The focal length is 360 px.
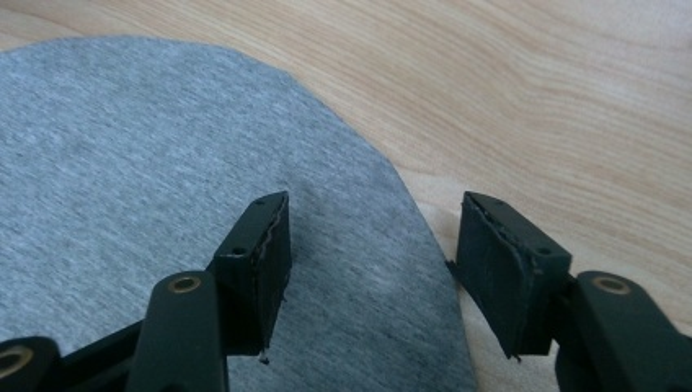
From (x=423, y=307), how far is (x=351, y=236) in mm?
30

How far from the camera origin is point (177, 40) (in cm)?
13.0

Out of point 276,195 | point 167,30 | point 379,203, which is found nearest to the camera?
point 276,195

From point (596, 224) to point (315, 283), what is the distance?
0.091 metres

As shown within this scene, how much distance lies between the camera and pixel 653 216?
0.371 ft

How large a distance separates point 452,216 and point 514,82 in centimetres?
5.7

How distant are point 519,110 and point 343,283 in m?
0.086

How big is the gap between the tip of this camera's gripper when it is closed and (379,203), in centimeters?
0.7

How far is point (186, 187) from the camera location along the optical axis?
0.380ft

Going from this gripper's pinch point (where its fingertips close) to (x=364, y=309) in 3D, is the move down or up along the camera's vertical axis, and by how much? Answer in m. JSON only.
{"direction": "down", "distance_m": 0.025}

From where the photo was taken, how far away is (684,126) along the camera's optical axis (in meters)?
0.122

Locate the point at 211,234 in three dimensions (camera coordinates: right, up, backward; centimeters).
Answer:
(-4.2, -1.2, -11.2)

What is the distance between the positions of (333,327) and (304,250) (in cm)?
2.4

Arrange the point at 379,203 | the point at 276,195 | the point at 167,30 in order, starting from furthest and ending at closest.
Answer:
the point at 167,30
the point at 379,203
the point at 276,195

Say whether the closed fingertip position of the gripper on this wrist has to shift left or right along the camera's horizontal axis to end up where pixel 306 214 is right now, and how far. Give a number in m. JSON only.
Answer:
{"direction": "left", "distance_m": 0.021}

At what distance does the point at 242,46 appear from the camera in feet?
0.441

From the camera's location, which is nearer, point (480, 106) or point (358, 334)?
point (358, 334)

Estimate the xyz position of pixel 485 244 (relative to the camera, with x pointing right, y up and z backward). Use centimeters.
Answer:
(3.2, -1.1, -8.0)

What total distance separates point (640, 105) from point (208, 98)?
6.02 inches

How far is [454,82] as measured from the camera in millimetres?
128

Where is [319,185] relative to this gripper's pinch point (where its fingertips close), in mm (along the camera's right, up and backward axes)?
(-17, 12, -3)

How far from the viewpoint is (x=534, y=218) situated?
0.372ft

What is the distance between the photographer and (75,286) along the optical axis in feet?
0.354

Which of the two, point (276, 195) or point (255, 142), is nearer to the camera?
point (276, 195)

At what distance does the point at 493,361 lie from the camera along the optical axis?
0.333 feet

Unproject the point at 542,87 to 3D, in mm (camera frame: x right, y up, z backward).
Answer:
(72, 40, -127)
